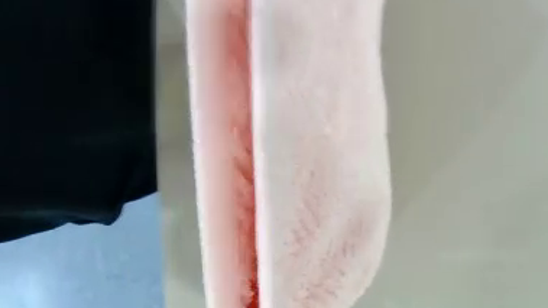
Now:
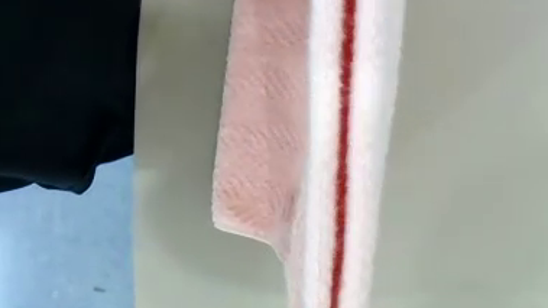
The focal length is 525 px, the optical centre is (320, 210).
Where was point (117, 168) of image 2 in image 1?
[155, 205]
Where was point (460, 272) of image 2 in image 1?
[460, 291]
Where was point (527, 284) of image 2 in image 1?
[524, 299]
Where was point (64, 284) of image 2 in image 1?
out of view
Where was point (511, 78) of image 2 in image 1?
[495, 107]
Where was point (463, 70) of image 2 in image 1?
[450, 102]
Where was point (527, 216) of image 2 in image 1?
[519, 235]
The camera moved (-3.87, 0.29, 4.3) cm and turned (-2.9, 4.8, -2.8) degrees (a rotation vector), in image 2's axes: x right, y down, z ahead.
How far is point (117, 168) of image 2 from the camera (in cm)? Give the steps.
In image 1: (155, 205)
Lens distortion: too large to triangulate
Estimated depth ≈ 154.4 cm
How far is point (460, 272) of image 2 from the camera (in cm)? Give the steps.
In image 1: (460, 291)
Lens distortion: small
Without the rotation = (460, 291) rotated by (2.9, -4.8, 2.8) degrees = (410, 268)
Parallax in x = 410 - 460 = -50 px
Pixels from centre = 410 - 320 = 90 px
Depth = (focal length * move right - pixels from centre * move ahead) / parallax = (525 * (-3.87) - 90 * 4.3) / (-50) = (-2031.75 - 387) / (-50) = -2418.75 / (-50) = 48.4 cm
